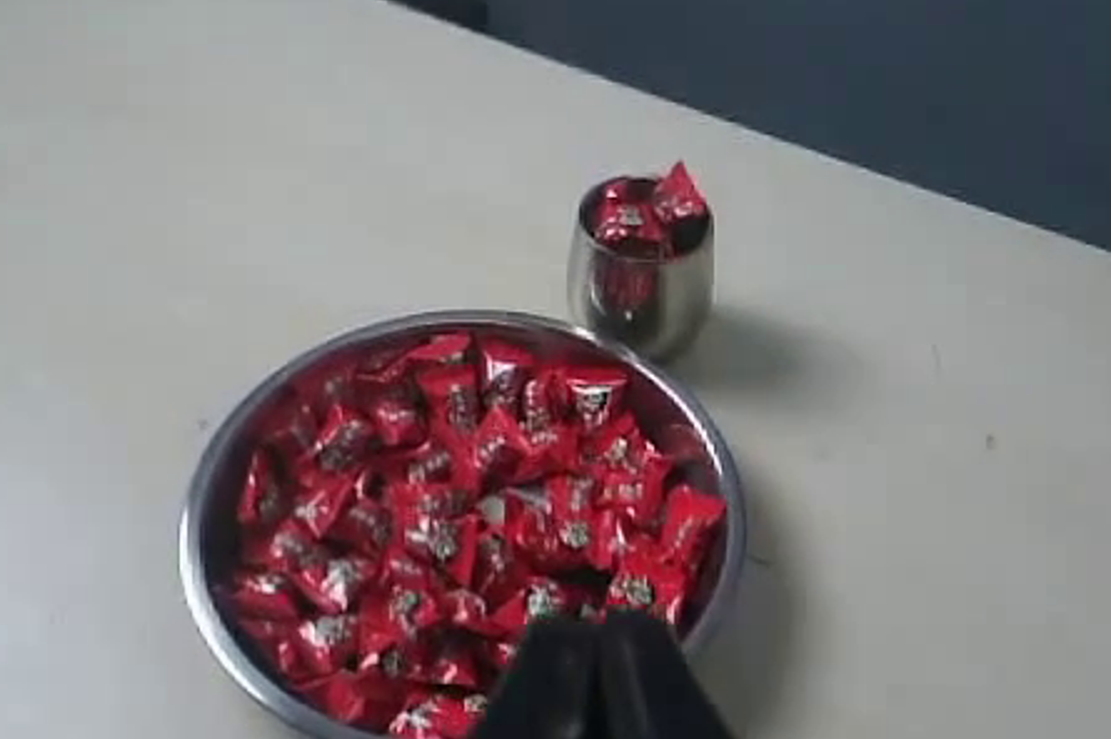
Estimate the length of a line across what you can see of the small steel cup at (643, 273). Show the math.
Physical span ≈ 7.3 cm
Edge pixels: (572, 246), (710, 299)
Span in pixels = √((710 − 572)² + (299 − 246)²) = 148 px
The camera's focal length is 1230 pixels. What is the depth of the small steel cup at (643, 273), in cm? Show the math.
Depth = focal length × physical span / span in pixels = 1230 × 7.3 / 148 = 60.7 cm
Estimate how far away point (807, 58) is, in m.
0.997
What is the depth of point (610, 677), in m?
0.101
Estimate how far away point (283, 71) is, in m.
0.795
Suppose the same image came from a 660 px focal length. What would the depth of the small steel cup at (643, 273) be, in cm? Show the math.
Depth = focal length × physical span / span in pixels = 660 × 7.3 / 148 = 32.6 cm
